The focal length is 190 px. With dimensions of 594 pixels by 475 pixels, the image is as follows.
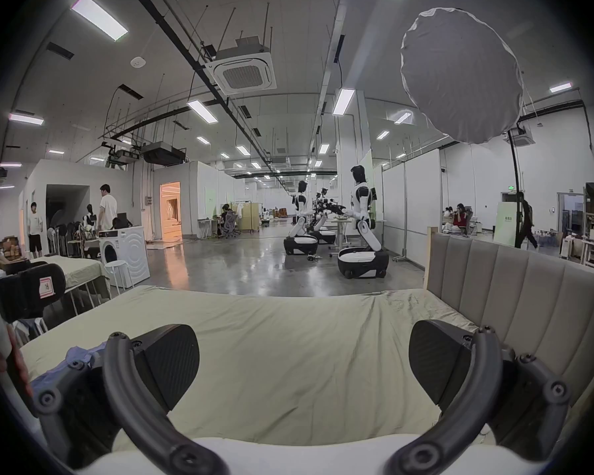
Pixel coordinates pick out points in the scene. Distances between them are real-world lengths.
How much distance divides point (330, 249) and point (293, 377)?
13.544 ft

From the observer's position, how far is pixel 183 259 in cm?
380.9

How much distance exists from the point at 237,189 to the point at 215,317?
794.7cm

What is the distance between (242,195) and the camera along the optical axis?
800.7 cm

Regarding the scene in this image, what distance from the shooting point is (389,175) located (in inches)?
140.15

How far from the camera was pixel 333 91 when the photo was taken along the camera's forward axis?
5315 mm

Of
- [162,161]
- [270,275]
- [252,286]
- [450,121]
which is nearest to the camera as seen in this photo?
[450,121]

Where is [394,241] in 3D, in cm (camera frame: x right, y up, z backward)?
(199.3, -9.2, -353.6)

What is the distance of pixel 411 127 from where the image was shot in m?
6.635

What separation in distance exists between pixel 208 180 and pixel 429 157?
776.0 centimetres

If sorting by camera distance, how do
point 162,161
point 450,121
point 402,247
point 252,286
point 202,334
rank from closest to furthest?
point 202,334 → point 450,121 → point 252,286 → point 402,247 → point 162,161

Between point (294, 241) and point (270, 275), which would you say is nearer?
point (270, 275)

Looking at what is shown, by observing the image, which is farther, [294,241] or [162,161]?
[162,161]

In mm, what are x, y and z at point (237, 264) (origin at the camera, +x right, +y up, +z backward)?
(-1151, -518, -3507)

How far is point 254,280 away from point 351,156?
5.102 m

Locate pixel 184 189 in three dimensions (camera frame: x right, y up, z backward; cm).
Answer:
(-450.0, 189.6, -658.0)

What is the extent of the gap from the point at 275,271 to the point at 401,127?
8.430m

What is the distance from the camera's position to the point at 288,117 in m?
6.918

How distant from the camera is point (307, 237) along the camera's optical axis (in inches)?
160.82

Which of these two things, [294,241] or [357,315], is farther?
[294,241]

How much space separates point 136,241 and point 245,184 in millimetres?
6370

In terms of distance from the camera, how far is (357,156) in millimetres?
5682

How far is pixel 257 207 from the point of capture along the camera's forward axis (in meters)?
7.758
